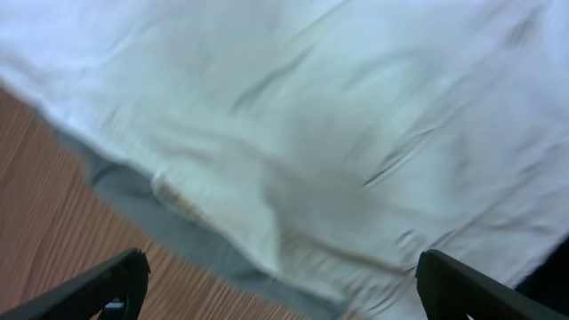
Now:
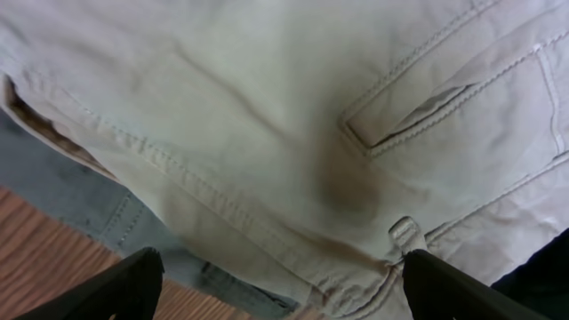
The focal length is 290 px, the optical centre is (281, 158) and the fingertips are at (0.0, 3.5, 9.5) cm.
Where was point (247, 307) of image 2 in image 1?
[306, 312]
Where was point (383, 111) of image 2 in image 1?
[365, 155]
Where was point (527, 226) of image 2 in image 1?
[523, 229]
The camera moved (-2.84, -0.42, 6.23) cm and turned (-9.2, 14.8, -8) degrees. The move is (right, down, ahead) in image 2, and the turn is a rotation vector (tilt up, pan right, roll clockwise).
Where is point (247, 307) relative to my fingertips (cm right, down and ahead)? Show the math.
Same point in image 1: (306, 312)
Lens distortion: small
Corrected for the turn = (306, 312) rotated by (9.2, -14.8, 8) degrees = (214, 256)
Shift in y = 256 - 307 = -51 px
Pixels from centre = 256 - 158 = 98 px
Depth = (focal length · move down - pixels from centre · move ahead) / shift = (290 · (-0.42) - 98 · 6.23) / (-51) = (-121.8 - 610.54) / (-51) = -732.34 / (-51) = 14.4 cm
Right of the camera = (x - centre x) · depth / focal length = (247 - 281) · 14.4 / 290 = -1.7 cm
Down from the camera = (y - centre y) · depth / focal length = (307 - 158) · 14.4 / 290 = 7.4 cm
From the fingertips = (right, down, depth) - fingertips = (-1.7, 7.4, 14.4) - (0.0, 3.5, 9.5) = (-1.7, 3.9, 4.9) cm
Between the fingers? no
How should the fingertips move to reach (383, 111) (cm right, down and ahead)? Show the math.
Same point in image 1: (365, 155)
Lens distortion: small
Corrected for the turn = (365, 155) rotated by (9.2, -14.8, 8) degrees = (291, 115)
Shift in x = 291 - 383 = -92 px
Pixels from centre = 291 - 281 = 10 px
Depth = (focal length · move right - pixels from centre · move ahead) / shift = (290 · (-2.84) - 10 · 6.23) / (-92) = (-823.6 - 62.3) / (-92) = -885.9 / (-92) = 9.6 cm
Right of the camera = (x - centre x) · depth / focal length = (383 - 281) · 9.6 / 290 = 3.4 cm
Down from the camera = (y - centre y) · depth / focal length = (111 - 158) · 9.6 / 290 = -1.6 cm
From the fingertips = (right, down, depth) - fingertips = (3.4, -1.6, 9.6) - (0.0, 3.5, 9.5) = (3.4, -5.1, 0.1) cm
Between the fingers? no
